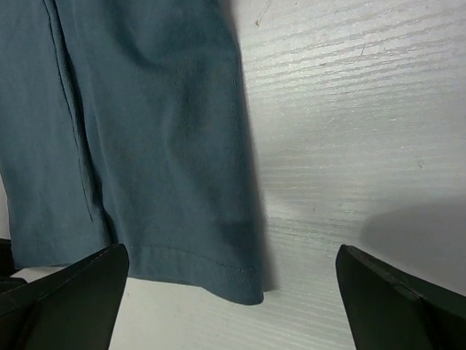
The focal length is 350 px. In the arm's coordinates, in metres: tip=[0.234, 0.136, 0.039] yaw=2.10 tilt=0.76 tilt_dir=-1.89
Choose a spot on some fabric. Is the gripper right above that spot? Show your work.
Fabric: pixel (111, 96)
Going straight down, the gripper lands at: (272, 223)
Gap right in the picture ≈ -0.098 m
Gap up in the picture ≈ 0.063 m
Picture right, in the arm's axes = (cos(yaw), sin(yaw)) = (cos(2.10), sin(2.10)) = (-0.505, 0.863)
Picture up, in the arm's axes = (-sin(yaw), cos(yaw)) = (-0.863, -0.505)
Move = gap right × picture right + gap up × picture up = -0.098 × (-0.505, 0.863) + 0.063 × (-0.863, -0.505) = (-0.005, -0.116) m
Goal = tip + move = (0.234, 0.136) + (-0.005, -0.116) = (0.229, 0.020) m
Length of the move = √((-0.005)² + (-0.116)²) = 0.116 m
Lined up (within 0.02 m)? 0.116 ≥ 0.02, so no
